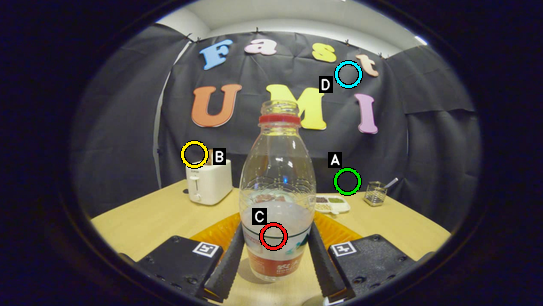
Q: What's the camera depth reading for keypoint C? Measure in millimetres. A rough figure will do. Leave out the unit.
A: 86
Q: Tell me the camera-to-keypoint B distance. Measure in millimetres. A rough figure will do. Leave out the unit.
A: 718
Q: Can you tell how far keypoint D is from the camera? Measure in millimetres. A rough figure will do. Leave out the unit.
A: 705
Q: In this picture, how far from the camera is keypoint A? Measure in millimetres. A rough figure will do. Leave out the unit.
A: 713
